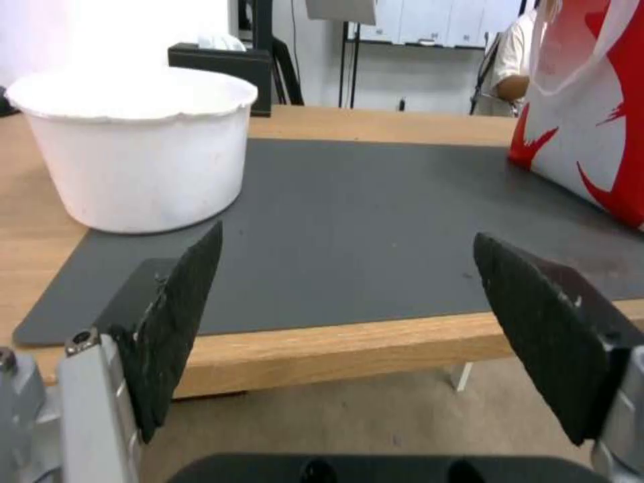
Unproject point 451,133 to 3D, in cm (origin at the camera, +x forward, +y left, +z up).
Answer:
(74.1, -29.7, 18.6)

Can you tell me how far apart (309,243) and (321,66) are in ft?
9.203

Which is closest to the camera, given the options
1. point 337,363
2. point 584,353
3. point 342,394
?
point 584,353

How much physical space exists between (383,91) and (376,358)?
3094 millimetres

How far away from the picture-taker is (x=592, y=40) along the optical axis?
40.4 cm

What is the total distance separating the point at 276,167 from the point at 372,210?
0.163 metres

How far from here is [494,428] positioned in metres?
1.138

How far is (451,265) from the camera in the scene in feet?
1.111

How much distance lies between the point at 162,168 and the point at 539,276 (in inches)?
12.10

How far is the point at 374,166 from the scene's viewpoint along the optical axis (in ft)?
1.757

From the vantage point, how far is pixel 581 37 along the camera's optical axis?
0.414 m

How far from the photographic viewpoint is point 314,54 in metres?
2.849

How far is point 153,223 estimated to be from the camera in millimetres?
333

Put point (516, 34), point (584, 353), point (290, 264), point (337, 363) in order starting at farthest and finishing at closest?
point (516, 34) → point (290, 264) → point (337, 363) → point (584, 353)

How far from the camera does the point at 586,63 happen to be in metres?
0.415

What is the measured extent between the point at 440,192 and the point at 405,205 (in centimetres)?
7.7

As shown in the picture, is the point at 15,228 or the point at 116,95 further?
the point at 116,95

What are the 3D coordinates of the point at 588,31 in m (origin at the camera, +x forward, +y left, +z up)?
(0.405, -0.335, 0.199)

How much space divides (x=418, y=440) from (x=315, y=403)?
1.171 feet

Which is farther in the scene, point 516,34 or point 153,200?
point 516,34

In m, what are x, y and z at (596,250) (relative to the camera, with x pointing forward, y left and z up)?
(0.390, -0.333, -0.007)

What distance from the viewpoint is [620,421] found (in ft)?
0.236

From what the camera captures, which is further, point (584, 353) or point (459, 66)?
point (459, 66)
